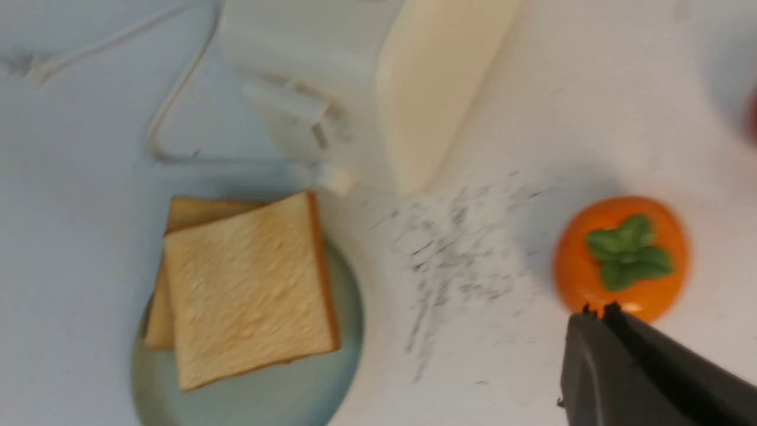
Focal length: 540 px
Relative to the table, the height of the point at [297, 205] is 2.7 inches.
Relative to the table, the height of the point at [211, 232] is 2.8 inches.
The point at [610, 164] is 0.0 inches above the table.
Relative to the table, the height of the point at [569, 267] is 1.5 inches.
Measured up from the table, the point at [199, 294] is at 2.4 inches.
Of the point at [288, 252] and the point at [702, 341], the point at [702, 341] is lower.
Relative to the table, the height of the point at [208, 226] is 2.8 inches.
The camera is 15.3 inches above the table.
